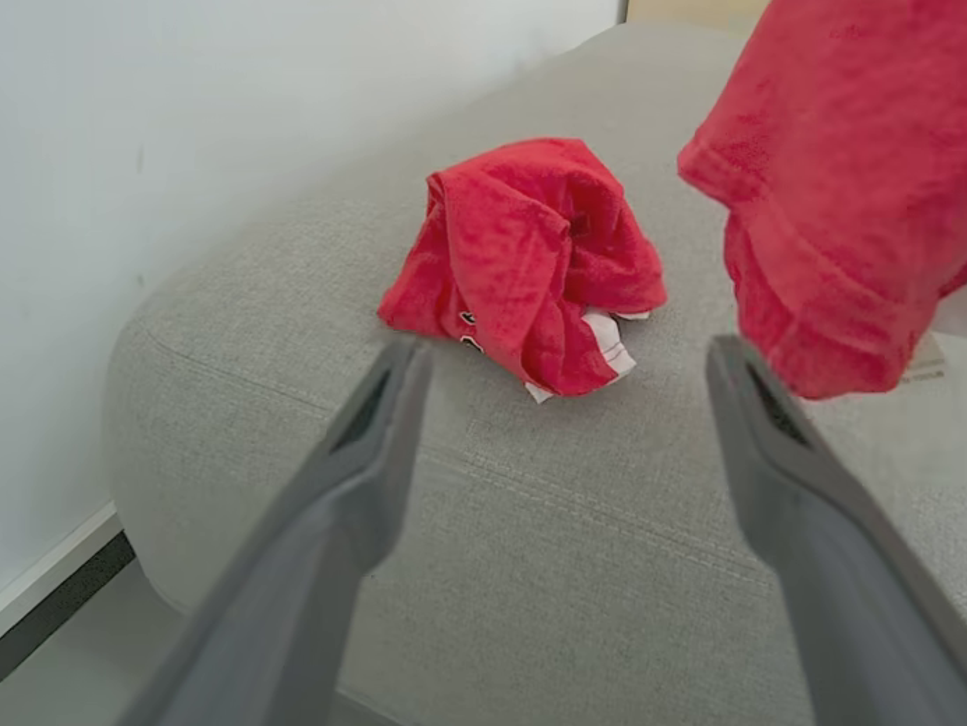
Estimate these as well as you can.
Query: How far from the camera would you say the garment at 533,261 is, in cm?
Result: 34.8 cm.
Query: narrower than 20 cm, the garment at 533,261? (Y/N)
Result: Y.
